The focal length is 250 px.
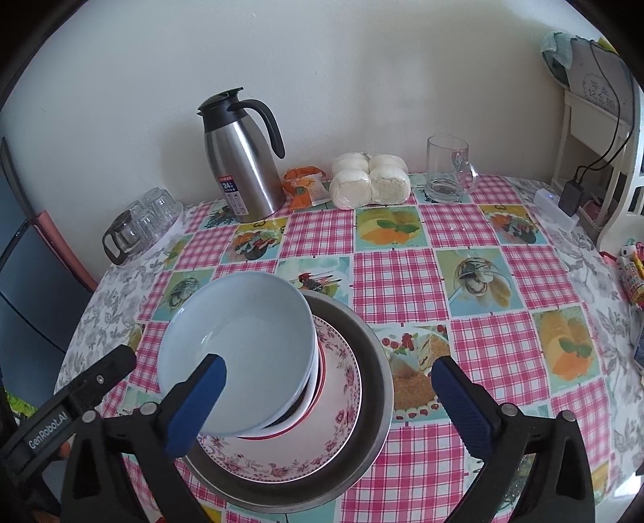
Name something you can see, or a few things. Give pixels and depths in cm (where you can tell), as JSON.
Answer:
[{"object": "metal basin", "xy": [378, 402], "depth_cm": 18.7}, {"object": "orange packet", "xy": [304, 187], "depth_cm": 45.3}, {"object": "glass mug", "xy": [449, 169]}, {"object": "floral plate", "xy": [342, 406], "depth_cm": 20.5}]

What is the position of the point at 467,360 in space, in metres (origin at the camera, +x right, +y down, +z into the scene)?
(0.160, 0.087, 0.240)

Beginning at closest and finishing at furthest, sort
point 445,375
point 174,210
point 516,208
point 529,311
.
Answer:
1. point 445,375
2. point 529,311
3. point 516,208
4. point 174,210

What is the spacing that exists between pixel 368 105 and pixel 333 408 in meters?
0.552

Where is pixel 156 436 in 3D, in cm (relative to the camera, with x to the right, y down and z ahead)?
(-5.3, 4.7, 5.2)

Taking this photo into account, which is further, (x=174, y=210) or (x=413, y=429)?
(x=174, y=210)

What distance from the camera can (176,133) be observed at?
47.8 cm

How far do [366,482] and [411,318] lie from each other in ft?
0.644

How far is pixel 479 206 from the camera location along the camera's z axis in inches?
15.59

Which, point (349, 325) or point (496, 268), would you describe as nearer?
point (349, 325)

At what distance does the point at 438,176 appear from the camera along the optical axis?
39.6 cm

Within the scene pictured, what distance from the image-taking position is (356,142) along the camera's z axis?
19.68 inches

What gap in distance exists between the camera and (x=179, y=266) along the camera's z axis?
0.451m

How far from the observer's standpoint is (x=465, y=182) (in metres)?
0.369

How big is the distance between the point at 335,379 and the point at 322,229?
0.891 feet

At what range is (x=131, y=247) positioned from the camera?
0.527m

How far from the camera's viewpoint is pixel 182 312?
161mm

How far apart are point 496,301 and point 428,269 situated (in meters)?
0.110
